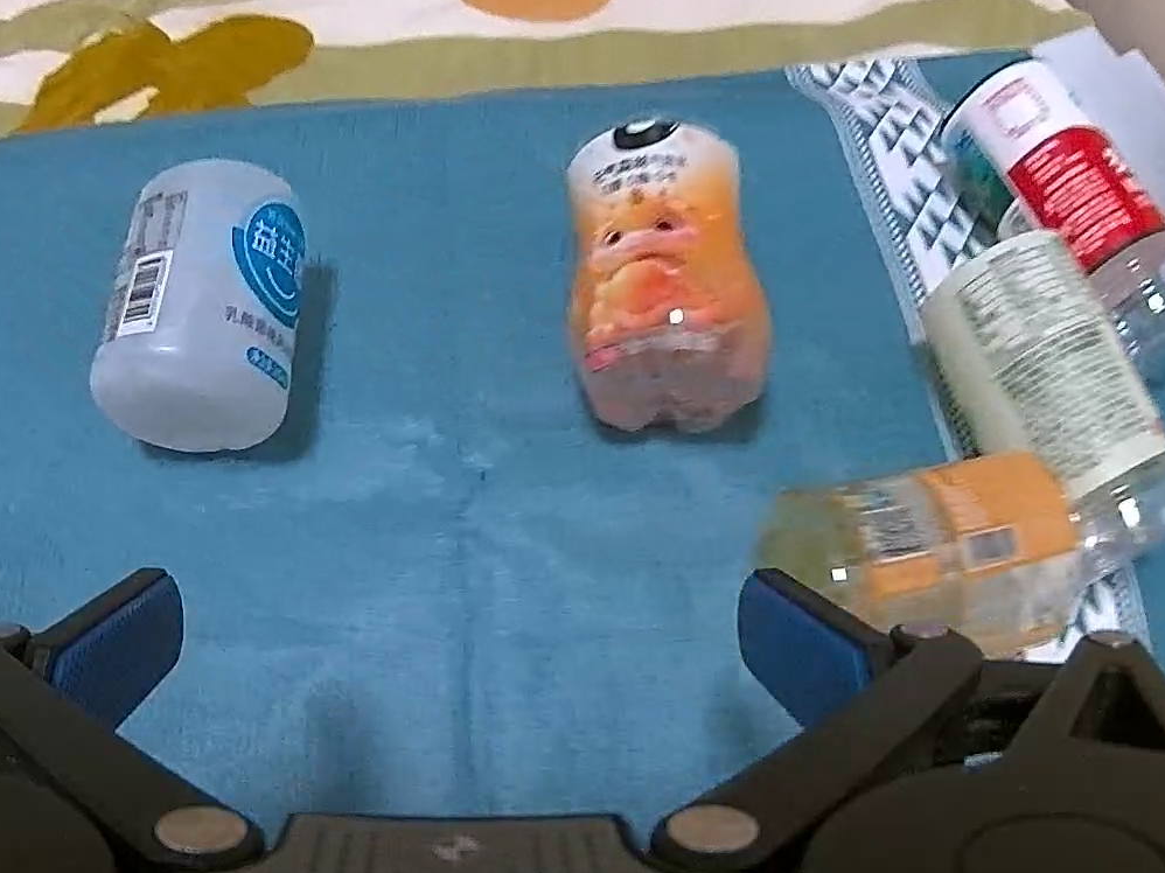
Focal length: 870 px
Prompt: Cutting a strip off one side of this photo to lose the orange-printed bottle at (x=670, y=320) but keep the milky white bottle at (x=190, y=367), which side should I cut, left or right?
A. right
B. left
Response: A

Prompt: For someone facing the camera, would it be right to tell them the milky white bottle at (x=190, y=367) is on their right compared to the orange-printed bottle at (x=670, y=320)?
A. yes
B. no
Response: A

